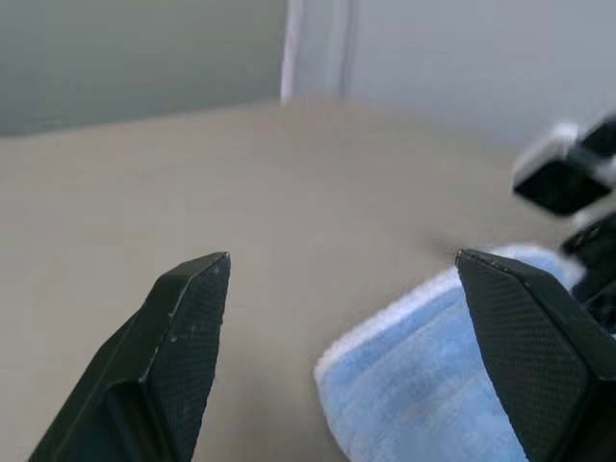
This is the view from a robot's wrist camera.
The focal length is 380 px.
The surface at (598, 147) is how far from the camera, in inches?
8.3
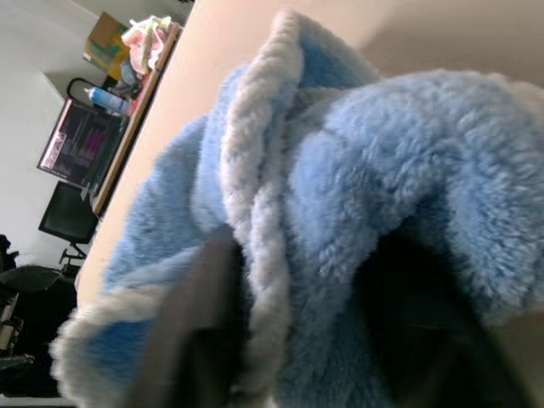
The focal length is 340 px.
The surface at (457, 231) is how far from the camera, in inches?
2.4
